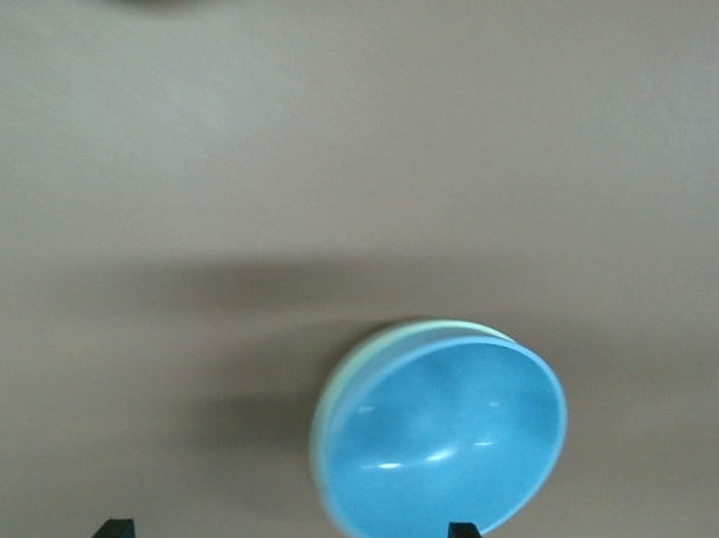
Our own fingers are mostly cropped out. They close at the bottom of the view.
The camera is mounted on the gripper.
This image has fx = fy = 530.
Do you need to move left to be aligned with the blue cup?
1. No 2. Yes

1

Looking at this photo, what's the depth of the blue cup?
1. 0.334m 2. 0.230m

1

